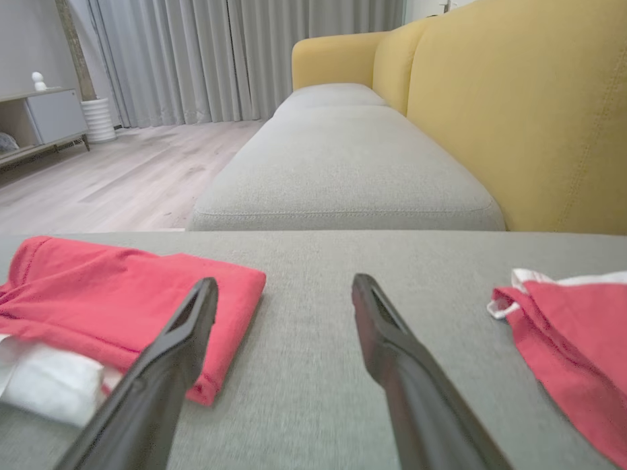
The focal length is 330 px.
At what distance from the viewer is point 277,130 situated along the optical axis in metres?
1.055

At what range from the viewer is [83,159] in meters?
2.369

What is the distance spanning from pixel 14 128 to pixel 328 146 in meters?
2.528

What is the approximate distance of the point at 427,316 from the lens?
0.249 m

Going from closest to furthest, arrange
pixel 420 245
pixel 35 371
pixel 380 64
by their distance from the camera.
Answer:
1. pixel 35 371
2. pixel 420 245
3. pixel 380 64

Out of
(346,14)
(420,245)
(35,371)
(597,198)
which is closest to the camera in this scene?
(35,371)

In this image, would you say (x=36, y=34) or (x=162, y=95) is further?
(x=162, y=95)

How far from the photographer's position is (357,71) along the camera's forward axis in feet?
8.330

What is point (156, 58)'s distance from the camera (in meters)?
3.303

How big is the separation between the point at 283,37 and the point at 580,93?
330.3 centimetres

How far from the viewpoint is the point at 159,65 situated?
3.330m

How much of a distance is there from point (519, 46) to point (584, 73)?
0.189 meters

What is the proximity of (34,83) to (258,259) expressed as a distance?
3.252m

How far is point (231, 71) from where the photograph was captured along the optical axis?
132.11 inches

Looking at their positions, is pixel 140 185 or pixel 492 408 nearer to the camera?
pixel 492 408

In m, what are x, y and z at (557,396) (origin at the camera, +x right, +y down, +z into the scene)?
(0.133, 0.088, 0.184)

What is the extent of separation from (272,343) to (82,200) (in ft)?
5.978

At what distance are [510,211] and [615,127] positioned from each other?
184mm

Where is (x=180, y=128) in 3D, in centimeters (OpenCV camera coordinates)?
(-134.4, -107.5, 332.3)

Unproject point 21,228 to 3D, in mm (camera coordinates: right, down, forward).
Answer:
(-1284, -34, 1327)

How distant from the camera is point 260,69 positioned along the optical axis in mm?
3359

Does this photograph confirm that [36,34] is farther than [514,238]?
Yes

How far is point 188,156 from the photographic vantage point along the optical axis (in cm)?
229.5
